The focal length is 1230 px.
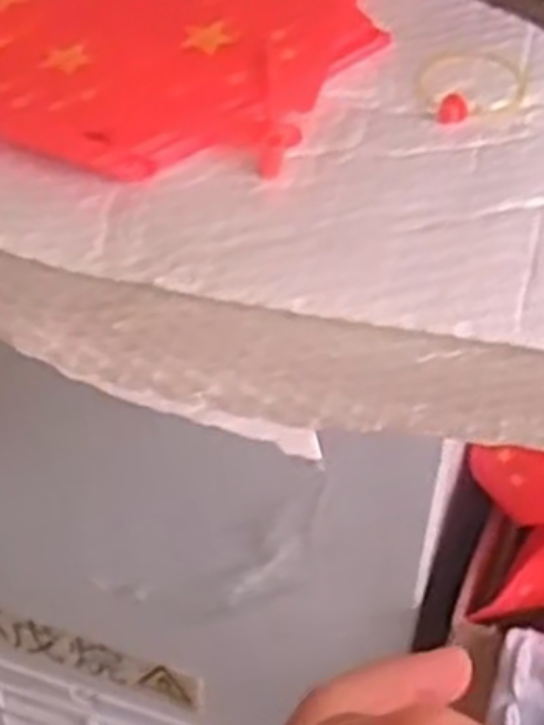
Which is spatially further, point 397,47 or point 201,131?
point 397,47

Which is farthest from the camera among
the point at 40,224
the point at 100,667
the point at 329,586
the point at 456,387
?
the point at 100,667

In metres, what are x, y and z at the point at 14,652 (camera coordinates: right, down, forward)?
(-0.155, 0.174, 0.720)

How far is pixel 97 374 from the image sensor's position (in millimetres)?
337

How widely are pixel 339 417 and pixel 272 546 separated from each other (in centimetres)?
23.7

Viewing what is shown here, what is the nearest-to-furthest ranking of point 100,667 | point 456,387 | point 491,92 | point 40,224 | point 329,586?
point 456,387
point 40,224
point 491,92
point 329,586
point 100,667

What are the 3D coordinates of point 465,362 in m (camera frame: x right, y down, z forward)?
(0.055, 0.001, 0.359)

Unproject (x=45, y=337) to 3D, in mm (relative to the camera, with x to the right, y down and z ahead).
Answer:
(-63, -7, 345)

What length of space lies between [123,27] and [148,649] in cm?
34.6

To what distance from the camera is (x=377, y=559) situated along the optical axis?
21.27 inches

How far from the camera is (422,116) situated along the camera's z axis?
1.438 ft

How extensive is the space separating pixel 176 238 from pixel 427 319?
8.4cm

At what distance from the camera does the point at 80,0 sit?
1.559 feet

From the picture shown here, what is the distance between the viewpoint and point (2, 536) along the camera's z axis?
25.42 inches

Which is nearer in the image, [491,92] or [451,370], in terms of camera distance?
[451,370]

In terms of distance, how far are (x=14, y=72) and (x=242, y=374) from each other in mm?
162

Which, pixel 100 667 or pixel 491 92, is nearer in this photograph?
pixel 491 92

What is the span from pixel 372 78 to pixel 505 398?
16.0 cm

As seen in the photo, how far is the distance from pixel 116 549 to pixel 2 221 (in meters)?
0.258

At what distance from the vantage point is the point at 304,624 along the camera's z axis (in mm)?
603

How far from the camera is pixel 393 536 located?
1.719 ft

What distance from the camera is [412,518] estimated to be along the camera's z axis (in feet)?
1.685

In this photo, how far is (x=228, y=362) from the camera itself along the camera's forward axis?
353 millimetres
